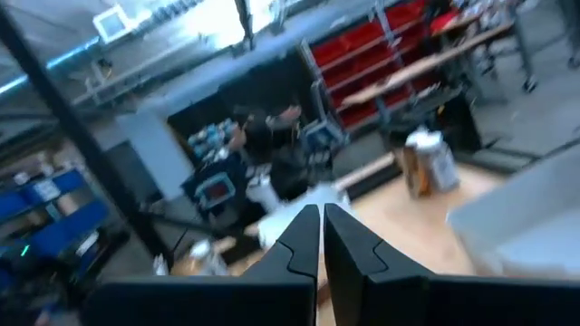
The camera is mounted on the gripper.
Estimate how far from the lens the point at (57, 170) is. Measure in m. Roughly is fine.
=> Approx. 3.86 metres
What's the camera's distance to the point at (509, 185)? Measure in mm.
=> Approx. 383 millimetres
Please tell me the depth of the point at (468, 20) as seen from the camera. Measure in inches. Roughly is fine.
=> Approx. 134 inches
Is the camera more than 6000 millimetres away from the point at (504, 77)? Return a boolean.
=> False
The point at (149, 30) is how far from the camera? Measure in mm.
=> Approx. 4182 millimetres
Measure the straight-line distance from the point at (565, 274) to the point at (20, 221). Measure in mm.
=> Approx. 4803 millimetres
